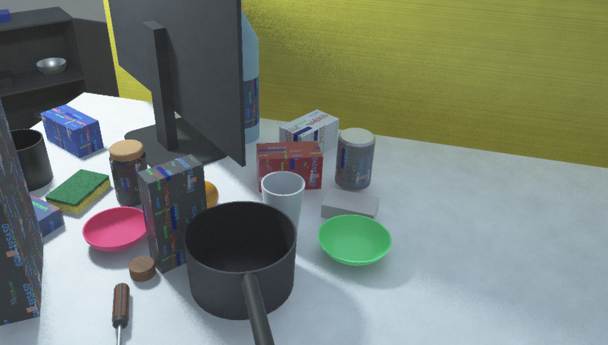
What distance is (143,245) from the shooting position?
0.890 meters

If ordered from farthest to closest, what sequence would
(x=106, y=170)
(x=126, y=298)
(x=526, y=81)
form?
(x=526, y=81) → (x=106, y=170) → (x=126, y=298)

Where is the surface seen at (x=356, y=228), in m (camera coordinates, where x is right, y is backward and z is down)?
(0.093, -0.929, 0.100)

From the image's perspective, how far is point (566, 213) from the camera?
3.324 feet

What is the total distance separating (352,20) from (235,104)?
1.828 ft

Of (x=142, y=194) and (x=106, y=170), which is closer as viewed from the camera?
(x=142, y=194)

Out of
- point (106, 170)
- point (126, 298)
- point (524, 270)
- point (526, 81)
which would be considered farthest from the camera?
point (526, 81)

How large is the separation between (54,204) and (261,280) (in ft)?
1.561

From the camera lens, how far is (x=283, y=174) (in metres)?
0.902

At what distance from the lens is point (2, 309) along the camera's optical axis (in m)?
0.723

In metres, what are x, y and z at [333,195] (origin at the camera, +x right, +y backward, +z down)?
(0.056, -0.985, 0.043)

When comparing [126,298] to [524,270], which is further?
[524,270]

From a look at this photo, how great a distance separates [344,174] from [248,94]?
286 millimetres

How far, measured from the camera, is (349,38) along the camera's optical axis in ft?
4.365

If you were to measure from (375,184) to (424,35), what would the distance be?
0.442m

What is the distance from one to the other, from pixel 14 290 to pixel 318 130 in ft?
2.115

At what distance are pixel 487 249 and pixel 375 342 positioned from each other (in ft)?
0.999

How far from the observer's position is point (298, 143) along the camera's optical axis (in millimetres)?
1055

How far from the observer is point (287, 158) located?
100.3 cm

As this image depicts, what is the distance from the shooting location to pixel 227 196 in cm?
102.0

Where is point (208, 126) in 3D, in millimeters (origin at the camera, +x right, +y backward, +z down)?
(-183, -992, -88)

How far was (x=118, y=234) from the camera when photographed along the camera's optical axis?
90.7 cm
